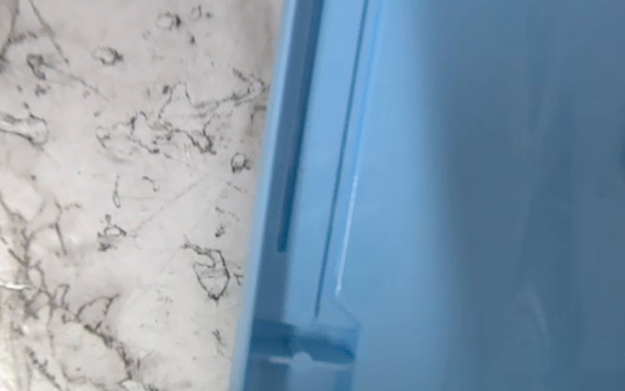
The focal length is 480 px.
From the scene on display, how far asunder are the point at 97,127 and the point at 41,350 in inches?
2.28

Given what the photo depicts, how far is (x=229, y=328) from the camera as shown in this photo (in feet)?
0.412

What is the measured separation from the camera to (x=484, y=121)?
119 millimetres

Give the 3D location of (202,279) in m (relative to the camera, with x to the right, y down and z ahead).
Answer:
(-0.030, 0.021, 0.123)

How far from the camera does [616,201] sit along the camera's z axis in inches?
5.08

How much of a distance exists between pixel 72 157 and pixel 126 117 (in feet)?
0.055

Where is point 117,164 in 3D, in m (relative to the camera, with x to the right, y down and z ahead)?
(-0.050, -0.007, 0.114)

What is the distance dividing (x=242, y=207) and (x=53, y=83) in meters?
0.056

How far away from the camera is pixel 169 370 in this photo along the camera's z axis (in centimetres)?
12.3

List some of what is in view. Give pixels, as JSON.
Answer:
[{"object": "blue lid", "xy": [582, 306]}]

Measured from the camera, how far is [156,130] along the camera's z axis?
116 mm

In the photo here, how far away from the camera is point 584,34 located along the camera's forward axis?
0.123 metres

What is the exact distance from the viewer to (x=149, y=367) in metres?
0.122

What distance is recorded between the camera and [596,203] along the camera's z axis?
12.8cm

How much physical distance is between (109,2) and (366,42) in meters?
0.063
